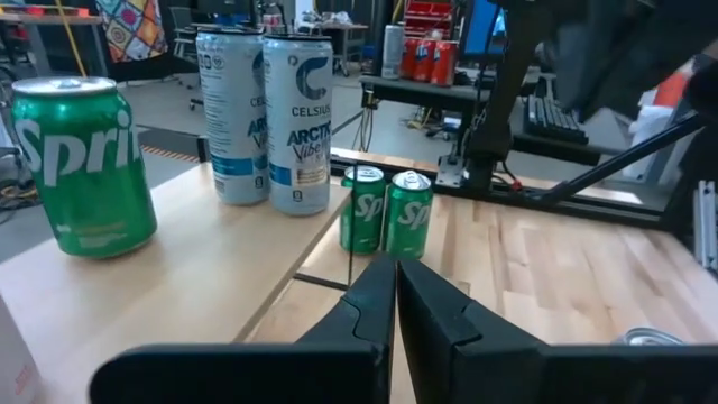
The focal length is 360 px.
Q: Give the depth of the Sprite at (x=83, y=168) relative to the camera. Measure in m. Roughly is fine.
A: 0.23 meters.
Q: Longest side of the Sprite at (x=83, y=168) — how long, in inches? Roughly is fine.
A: 5 inches.
